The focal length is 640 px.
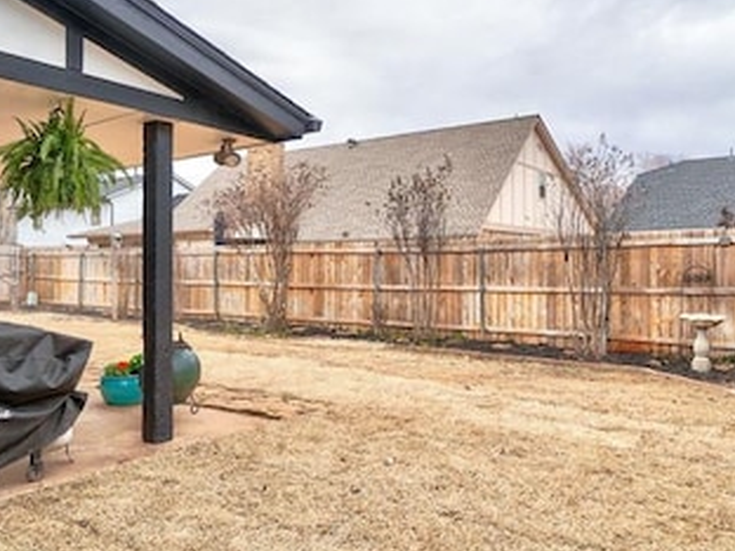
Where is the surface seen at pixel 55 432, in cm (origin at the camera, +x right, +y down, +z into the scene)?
(-201, 100, 398)

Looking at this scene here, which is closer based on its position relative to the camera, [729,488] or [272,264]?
[729,488]

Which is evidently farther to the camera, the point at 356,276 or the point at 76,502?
the point at 356,276

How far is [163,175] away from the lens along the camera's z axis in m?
4.72

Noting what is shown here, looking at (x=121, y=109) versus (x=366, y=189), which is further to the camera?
(x=366, y=189)

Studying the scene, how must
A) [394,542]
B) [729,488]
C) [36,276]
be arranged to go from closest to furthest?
1. [394,542]
2. [729,488]
3. [36,276]

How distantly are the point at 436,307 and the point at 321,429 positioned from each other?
6247mm

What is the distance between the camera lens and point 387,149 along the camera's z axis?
20.4 metres

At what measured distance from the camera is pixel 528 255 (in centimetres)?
1029

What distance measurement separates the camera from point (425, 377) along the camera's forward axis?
26.1 ft

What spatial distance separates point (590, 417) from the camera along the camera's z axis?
5922mm

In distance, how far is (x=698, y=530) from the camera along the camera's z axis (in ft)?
11.1

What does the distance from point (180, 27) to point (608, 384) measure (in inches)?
236

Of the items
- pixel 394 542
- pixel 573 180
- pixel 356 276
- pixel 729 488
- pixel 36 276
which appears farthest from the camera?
pixel 36 276

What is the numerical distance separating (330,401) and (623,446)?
9.13 feet

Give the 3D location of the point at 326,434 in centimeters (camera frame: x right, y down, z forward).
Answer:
(-36, 130, 521)

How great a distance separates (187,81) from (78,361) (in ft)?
6.94

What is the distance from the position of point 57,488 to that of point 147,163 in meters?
2.35

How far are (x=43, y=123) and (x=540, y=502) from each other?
13.3ft

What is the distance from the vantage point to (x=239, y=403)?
630 cm

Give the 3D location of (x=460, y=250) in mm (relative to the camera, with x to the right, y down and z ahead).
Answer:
(1546, -427, 11040)

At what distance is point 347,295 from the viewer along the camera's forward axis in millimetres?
12419

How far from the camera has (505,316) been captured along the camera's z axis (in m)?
10.6
